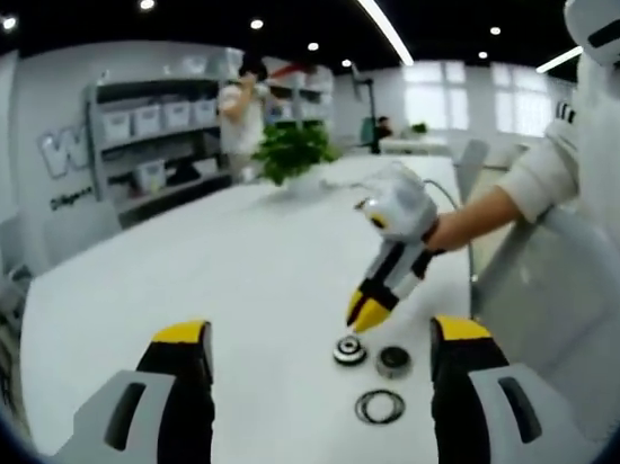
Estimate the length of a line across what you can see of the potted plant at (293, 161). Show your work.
Real size ≈ 23.5 cm
Edge pixels: (285, 181), (308, 126)
Size in the image = sqrt((308 - 285)^2 + (181 - 126)^2) = 60 px
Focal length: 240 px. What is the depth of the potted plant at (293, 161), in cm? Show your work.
Distance = focal length * real size / size in the image = 240 * 23.5 / 60 = 94.0 cm
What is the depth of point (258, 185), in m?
1.31
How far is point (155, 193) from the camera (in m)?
1.85
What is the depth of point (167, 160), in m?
2.36
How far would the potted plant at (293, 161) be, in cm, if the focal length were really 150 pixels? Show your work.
Distance = focal length * real size / size in the image = 150 * 23.5 / 60 = 58.8 cm
